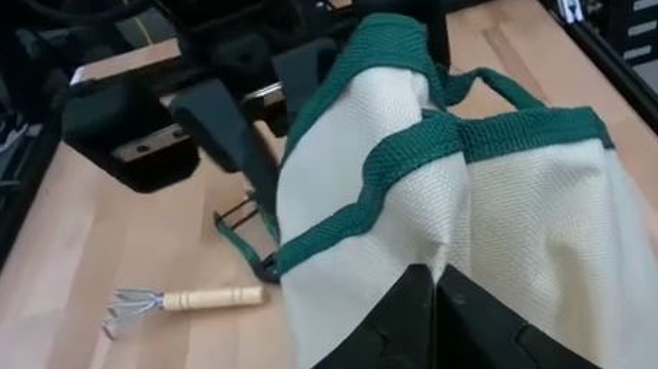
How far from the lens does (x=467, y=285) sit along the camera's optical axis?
88 millimetres

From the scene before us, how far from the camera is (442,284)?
90 mm

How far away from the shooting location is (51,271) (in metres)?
0.542

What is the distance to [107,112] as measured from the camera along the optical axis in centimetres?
22.8

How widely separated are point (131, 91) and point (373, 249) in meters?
0.161

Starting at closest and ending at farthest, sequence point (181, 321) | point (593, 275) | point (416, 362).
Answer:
point (416, 362), point (593, 275), point (181, 321)

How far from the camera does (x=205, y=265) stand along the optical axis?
1.582 ft

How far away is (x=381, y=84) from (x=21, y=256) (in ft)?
1.915

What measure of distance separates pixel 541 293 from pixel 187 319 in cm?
38.3

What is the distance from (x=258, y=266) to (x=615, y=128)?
37.9cm

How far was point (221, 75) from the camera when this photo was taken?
9.19 inches

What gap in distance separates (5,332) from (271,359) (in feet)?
0.976

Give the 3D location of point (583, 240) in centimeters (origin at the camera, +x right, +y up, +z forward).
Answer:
(6.9, -1.5, 11.9)

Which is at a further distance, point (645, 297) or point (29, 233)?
point (29, 233)

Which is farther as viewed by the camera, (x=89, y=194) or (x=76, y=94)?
(x=76, y=94)

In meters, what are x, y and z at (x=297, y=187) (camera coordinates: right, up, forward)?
(-0.010, -0.001, 0.156)

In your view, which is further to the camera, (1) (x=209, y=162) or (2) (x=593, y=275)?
(1) (x=209, y=162)

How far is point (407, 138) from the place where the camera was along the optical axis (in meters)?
0.119

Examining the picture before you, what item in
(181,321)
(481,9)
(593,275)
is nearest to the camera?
(593,275)

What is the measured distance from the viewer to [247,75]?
23.1cm

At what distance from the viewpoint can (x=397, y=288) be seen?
0.289 feet

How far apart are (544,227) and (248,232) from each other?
40.1 centimetres

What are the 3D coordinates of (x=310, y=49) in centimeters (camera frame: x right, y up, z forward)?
(-0.7, 6.0, 21.3)
